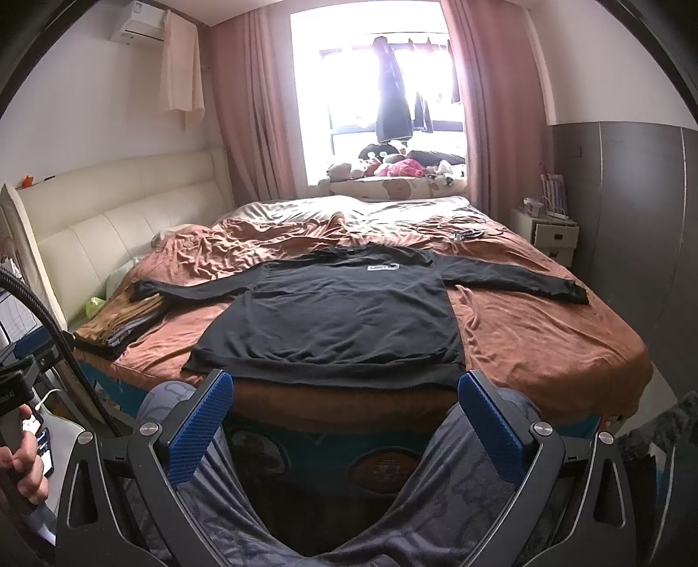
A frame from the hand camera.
Give the pixel coordinates of the black long-sleeved shirt.
Answer:
[336, 318]
Estimate the camera's range to the white nightstand. Don't use digits.
Answer:
fifty-five inches
Say which is nearer to the lens: the surface at [273, 365] or the surface at [482, 304].
Answer:
the surface at [273, 365]
The surface at [276, 399] or the surface at [283, 265], farther from camera?
Answer:
the surface at [283, 265]
